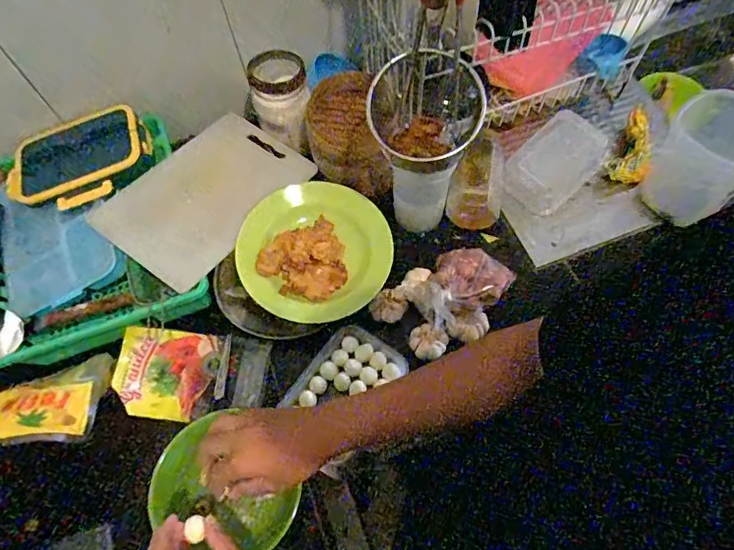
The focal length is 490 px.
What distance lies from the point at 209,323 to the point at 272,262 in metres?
0.134

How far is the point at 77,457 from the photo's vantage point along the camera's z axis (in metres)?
0.632

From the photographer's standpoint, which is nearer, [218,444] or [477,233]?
[218,444]

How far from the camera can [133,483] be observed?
623 millimetres

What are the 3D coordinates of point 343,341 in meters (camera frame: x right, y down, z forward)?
(-0.032, 0.095, 0.700)

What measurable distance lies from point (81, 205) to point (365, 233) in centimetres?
42.0

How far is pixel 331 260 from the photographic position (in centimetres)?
69.3

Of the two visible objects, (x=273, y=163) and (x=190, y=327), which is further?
(x=273, y=163)

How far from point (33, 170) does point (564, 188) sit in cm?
84.5

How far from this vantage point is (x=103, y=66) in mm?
745

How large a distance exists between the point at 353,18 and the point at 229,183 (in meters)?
0.338

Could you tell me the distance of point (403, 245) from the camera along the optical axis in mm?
803

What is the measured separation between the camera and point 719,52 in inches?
38.14

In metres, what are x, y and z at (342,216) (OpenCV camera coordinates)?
(-0.035, -0.086, 0.719)

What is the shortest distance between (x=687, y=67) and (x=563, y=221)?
53.1 cm

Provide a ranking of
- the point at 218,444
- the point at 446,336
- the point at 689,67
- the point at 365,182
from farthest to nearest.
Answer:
the point at 689,67
the point at 365,182
the point at 446,336
the point at 218,444

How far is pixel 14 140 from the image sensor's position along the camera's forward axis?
2.531ft

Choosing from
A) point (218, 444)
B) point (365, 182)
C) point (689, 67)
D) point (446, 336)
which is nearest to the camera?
point (218, 444)

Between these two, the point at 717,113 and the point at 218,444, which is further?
the point at 717,113

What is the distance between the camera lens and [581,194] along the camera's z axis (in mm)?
797

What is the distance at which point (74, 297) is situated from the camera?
707 mm

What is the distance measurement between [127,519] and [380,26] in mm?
760

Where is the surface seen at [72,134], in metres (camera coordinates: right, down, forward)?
(-0.466, -0.223, 0.784)
